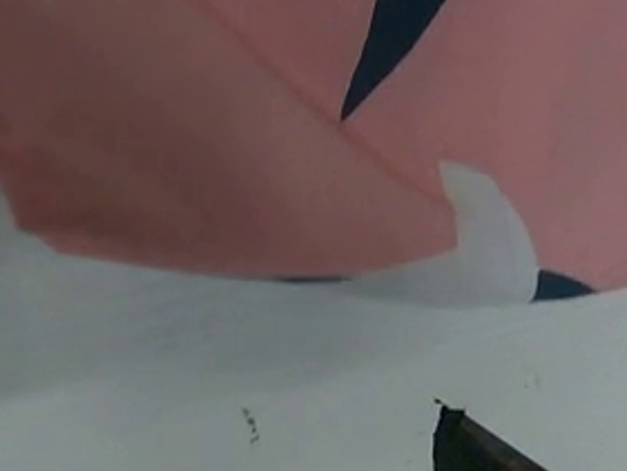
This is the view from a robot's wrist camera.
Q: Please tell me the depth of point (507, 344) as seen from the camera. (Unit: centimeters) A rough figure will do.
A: 22 cm
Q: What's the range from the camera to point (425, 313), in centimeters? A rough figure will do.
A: 21 cm
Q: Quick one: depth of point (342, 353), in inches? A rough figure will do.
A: 8 in
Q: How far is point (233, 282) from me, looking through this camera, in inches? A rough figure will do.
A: 7 in
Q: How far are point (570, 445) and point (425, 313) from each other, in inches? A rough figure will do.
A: 3 in
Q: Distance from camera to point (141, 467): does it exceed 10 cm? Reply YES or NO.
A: YES
